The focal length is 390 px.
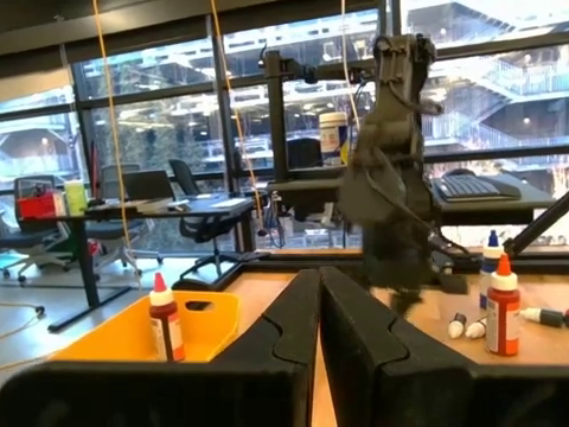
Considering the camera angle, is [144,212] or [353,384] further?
[144,212]

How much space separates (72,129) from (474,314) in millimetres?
4107

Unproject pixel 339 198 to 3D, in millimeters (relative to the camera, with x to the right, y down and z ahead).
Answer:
(59, -16, 412)

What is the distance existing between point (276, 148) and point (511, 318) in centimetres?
87.4

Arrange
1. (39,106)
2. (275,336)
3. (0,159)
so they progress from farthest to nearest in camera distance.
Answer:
(0,159) → (39,106) → (275,336)

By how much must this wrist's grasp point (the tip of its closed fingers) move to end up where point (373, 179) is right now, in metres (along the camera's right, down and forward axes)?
(0.082, -0.055, 0.287)

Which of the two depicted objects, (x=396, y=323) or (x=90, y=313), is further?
(x=90, y=313)

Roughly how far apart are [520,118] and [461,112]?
43.5 cm

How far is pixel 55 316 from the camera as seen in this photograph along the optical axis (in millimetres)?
2892

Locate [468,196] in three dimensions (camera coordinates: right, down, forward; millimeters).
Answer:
(485, -45, 1007)

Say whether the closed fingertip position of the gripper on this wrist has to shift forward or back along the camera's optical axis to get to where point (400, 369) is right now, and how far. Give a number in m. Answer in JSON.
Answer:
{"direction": "back", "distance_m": 0.055}

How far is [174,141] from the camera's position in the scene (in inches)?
140.76

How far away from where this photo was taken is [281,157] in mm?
1199

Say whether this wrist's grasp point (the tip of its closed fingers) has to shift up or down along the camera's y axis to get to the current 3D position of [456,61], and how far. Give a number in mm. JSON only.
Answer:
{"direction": "up", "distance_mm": 1209}

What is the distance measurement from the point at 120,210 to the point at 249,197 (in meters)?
0.784

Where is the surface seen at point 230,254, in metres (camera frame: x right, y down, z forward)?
(-0.500, 0.378, 3.549)

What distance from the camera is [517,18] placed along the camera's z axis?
9.177 feet

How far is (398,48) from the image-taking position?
555 millimetres

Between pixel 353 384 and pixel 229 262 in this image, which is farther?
pixel 229 262

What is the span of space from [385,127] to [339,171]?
73.5 cm

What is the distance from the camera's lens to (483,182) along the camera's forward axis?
1.194m

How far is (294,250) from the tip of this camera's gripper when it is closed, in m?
0.804

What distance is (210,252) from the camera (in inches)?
149.49

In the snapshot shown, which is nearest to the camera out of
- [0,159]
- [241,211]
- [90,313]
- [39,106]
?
[241,211]

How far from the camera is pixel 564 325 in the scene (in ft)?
1.623

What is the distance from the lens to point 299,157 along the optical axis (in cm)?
148.7

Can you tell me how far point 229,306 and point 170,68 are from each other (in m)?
3.400
